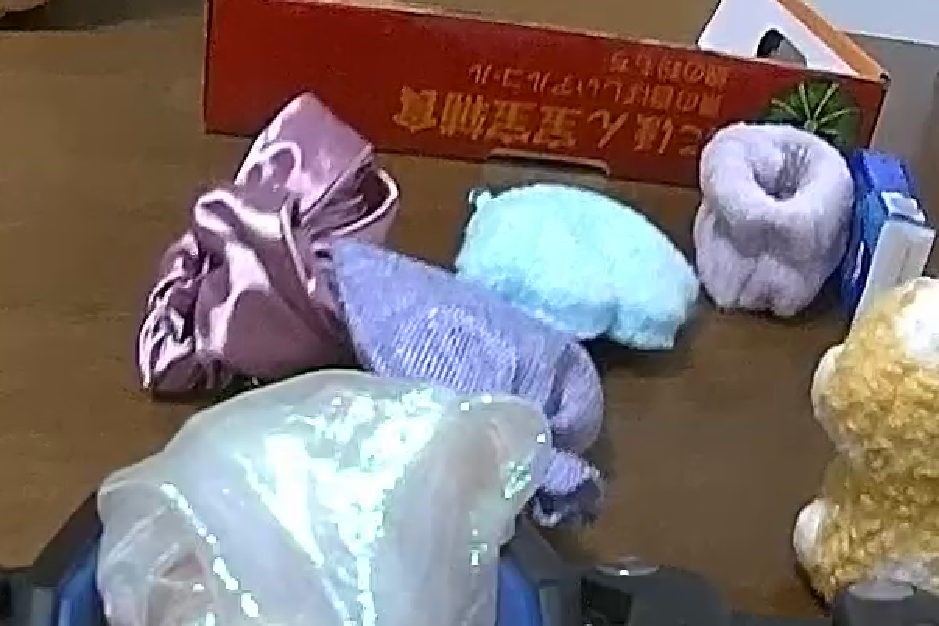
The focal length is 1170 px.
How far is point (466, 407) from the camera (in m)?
0.129
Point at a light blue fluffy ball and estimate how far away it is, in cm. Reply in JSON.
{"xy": [570, 260], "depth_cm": 38.7}
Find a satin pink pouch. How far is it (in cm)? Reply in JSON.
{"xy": [245, 251], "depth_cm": 34.3}
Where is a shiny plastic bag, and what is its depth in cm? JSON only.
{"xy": [309, 566], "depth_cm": 11.3}
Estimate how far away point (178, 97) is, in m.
0.561
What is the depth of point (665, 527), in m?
0.322
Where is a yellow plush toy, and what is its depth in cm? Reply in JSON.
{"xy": [889, 438], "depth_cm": 23.7}
